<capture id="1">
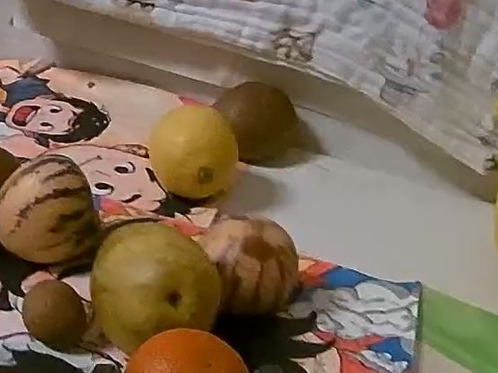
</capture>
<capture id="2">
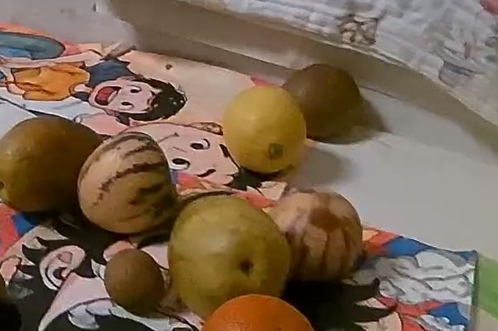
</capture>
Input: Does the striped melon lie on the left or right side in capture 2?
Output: left
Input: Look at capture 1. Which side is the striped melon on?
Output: left
